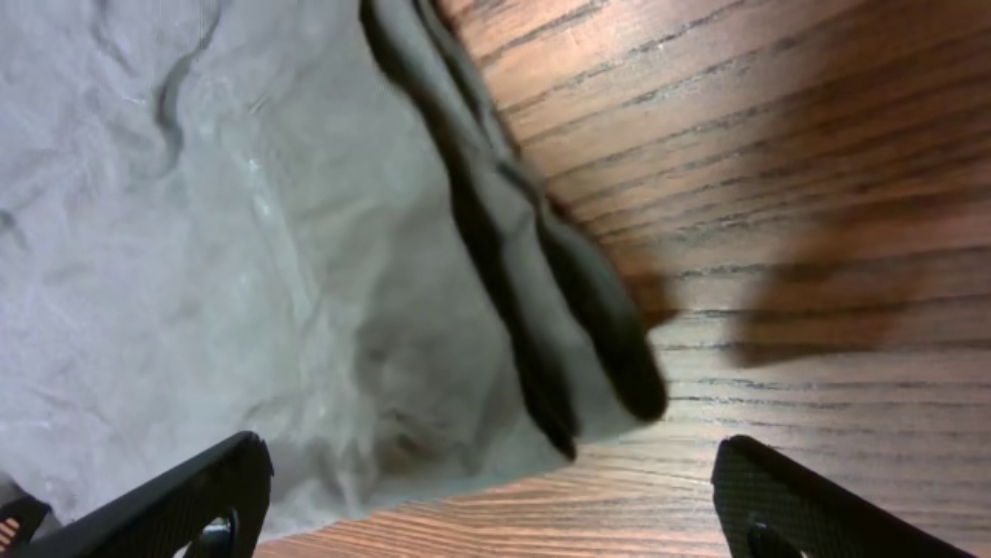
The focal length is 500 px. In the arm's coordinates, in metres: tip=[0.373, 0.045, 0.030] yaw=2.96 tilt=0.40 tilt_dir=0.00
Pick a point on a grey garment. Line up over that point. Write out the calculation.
Grey garment: at (298, 272)
Going straight down, the gripper lands at: (549, 350)
Offset right in the picture ≈ -0.077 m
Offset up in the picture ≈ 0.007 m
Picture right, in the arm's axes = (cos(yaw), sin(yaw)) = (cos(2.96), sin(2.96)) = (-0.984, 0.181)
Picture up, in the arm's axes = (-sin(yaw), cos(yaw)) = (-0.181, -0.984)
Move = offset right · picture right + offset up · picture up = -0.077 · (-0.984, 0.181) + 0.007 · (-0.181, -0.984) = (0.075, -0.021) m
Goal = tip + move = (0.373, 0.045) + (0.075, -0.021) = (0.448, 0.024) m
Distance to move = √(0.075² + (-0.021)²) = 0.078 m
Lined up before the move (within 0.02 m)? 0.078 ≥ 0.02, so no
